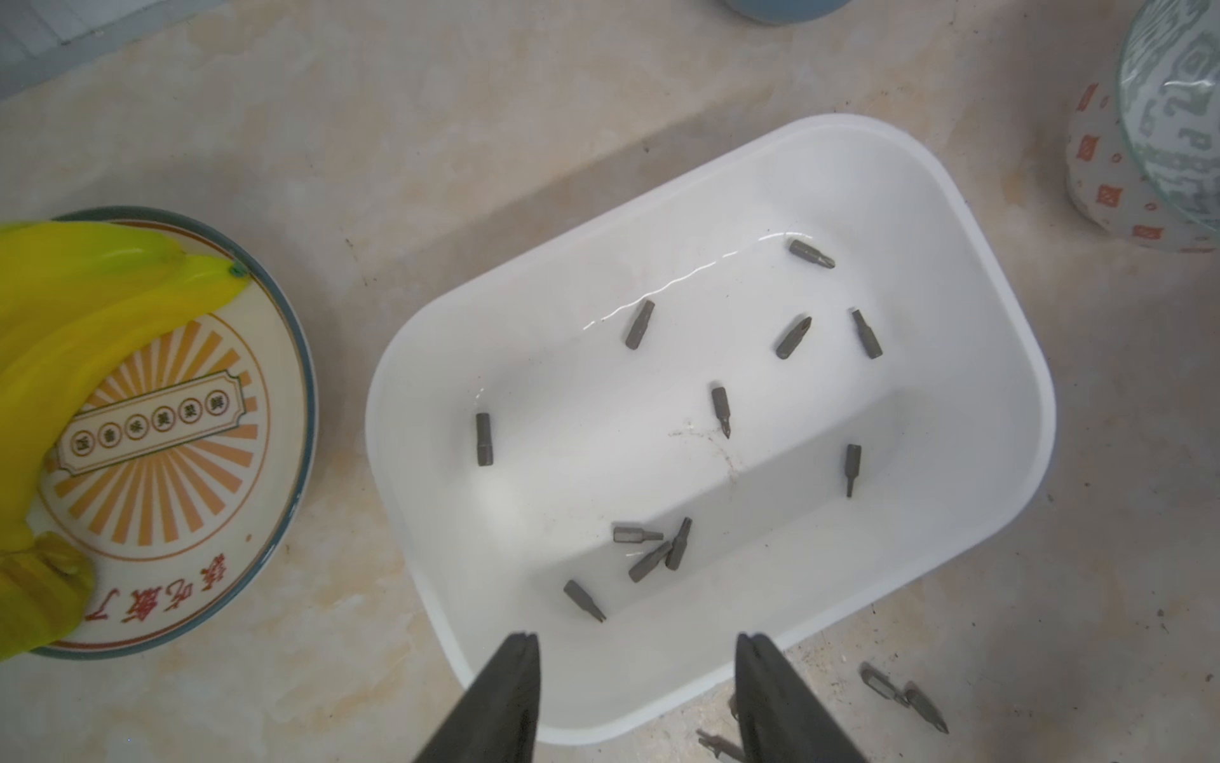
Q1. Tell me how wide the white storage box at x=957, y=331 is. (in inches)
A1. 6 inches

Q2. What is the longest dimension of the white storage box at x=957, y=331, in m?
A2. 0.23 metres

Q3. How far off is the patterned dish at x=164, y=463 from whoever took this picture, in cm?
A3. 21 centimetres

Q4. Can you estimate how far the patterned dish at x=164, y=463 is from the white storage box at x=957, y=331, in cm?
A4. 37 centimetres

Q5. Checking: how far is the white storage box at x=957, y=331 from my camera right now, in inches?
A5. 7 inches

